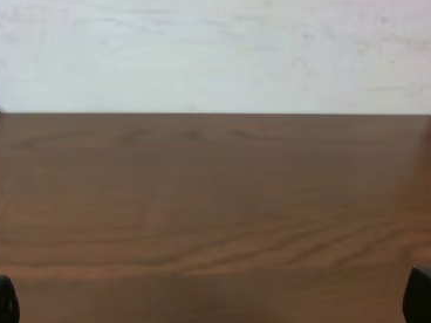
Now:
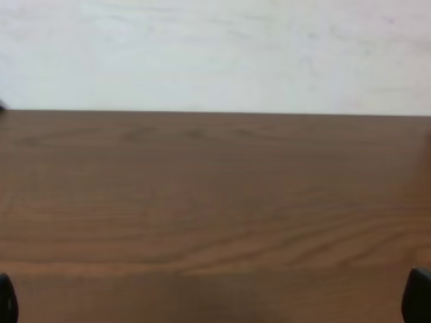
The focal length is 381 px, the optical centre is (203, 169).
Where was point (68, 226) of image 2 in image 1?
[64, 229]
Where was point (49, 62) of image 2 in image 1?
[44, 65]
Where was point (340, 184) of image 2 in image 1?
[336, 183]
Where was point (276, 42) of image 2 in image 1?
[271, 43]
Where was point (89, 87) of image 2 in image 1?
[84, 89]
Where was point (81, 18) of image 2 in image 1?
[75, 20]
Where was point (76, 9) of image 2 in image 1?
[70, 12]
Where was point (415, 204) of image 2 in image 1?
[410, 202]
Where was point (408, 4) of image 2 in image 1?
[401, 3]
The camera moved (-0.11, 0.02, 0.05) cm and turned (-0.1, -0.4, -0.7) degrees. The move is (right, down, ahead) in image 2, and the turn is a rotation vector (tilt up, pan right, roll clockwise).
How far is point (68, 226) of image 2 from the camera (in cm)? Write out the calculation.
Same point in image 1: (64, 229)
Lens distortion: small
Corrected for the turn = (64, 229) rotated by (0.1, 0.4, 0.7) degrees = (66, 226)
Parallax in x = 66 - 68 = -2 px, too small to triangulate
Depth ≈ 34.9 cm
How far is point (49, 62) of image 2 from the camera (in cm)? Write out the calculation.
Same point in image 1: (44, 65)
Lens distortion: small
Corrected for the turn = (44, 65) rotated by (0.1, 0.4, 0.7) degrees = (48, 63)
Parallax in x = 48 - 49 = -1 px, too small to triangulate
Depth ≈ 53.0 cm
